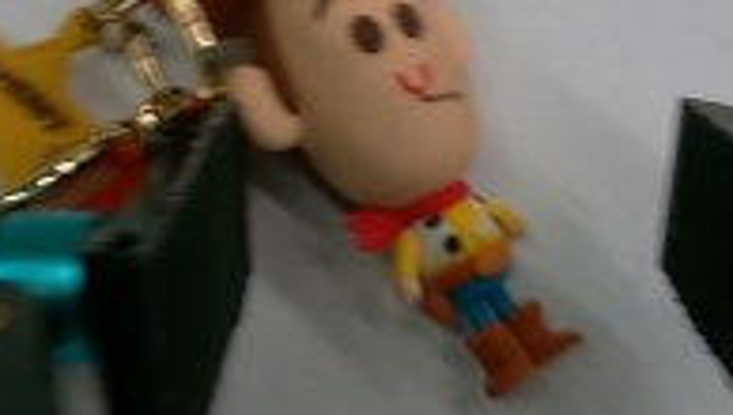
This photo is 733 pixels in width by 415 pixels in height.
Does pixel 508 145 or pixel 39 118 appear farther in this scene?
pixel 508 145

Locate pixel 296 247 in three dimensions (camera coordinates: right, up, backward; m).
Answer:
(-0.009, -0.005, -0.111)

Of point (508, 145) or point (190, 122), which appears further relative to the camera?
point (508, 145)

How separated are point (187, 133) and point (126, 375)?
0.032 m

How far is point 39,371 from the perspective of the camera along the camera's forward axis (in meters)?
0.061

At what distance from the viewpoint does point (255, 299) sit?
0.108 m

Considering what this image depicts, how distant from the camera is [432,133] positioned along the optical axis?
10.2cm

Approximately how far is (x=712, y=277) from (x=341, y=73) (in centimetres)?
4.9

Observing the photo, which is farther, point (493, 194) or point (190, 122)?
point (493, 194)

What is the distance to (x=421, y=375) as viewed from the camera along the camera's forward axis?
0.106 metres

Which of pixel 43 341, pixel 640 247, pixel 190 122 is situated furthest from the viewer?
pixel 640 247

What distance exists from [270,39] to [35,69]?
0.033 m

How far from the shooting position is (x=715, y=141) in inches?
3.43

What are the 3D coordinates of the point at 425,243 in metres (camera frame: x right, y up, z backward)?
(0.007, -0.005, -0.103)

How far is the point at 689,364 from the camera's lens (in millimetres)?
110

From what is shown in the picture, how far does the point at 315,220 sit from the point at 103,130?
0.030 m

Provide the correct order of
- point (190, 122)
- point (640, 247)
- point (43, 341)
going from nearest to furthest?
point (43, 341)
point (190, 122)
point (640, 247)

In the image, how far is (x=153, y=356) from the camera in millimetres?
68

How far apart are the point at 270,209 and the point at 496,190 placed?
0.106ft

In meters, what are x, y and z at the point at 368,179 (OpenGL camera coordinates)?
(0.000, 0.004, -0.103)

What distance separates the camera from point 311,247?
112mm

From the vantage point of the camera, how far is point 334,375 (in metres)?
0.105
